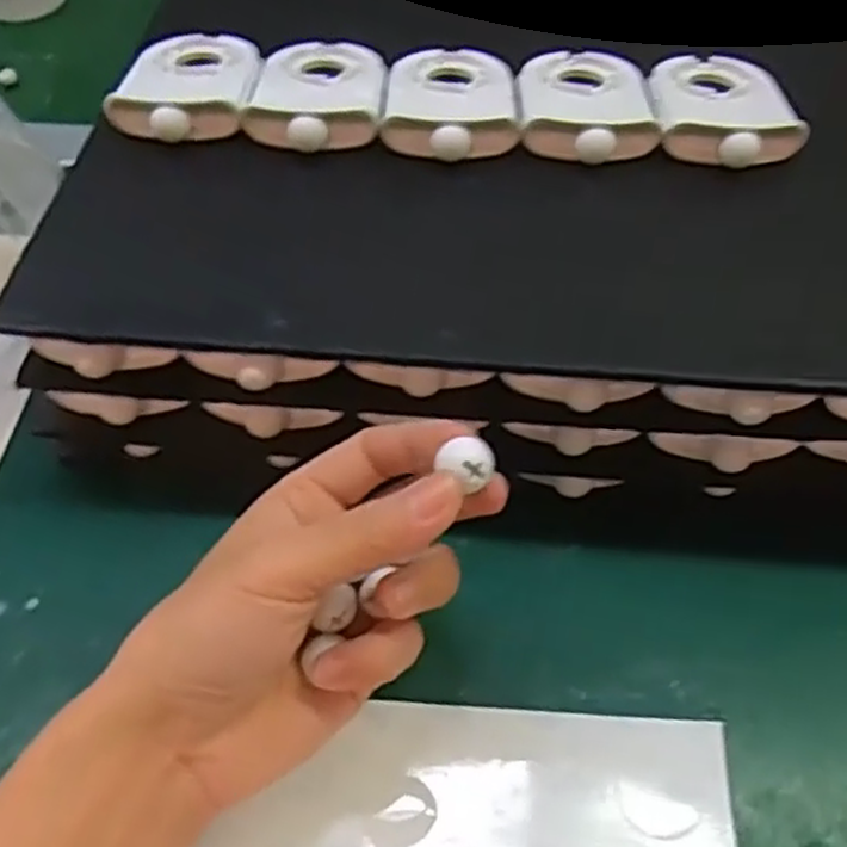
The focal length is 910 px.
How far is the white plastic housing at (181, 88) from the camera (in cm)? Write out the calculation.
Edges: (104, 98), (248, 98)
Actual size: about 6.5 cm
Apparent size = 248 - 104 = 144 px
Distance from the camera = focal length * actual size / apparent size = 910 * 6.5 / 144 = 41.1 cm
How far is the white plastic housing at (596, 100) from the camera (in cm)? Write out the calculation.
Edges: (520, 127), (659, 127)
Actual size: about 6.2 cm
Apparent size = 659 - 520 = 139 px
Distance from the camera = focal length * actual size / apparent size = 910 * 6.2 / 139 = 40.6 cm
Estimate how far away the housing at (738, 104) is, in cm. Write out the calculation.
Edges: (658, 122), (806, 122)
Actual size: about 6.6 cm
Apparent size = 806 - 658 = 148 px
Distance from the camera = focal length * actual size / apparent size = 910 * 6.6 / 148 = 40.6 cm
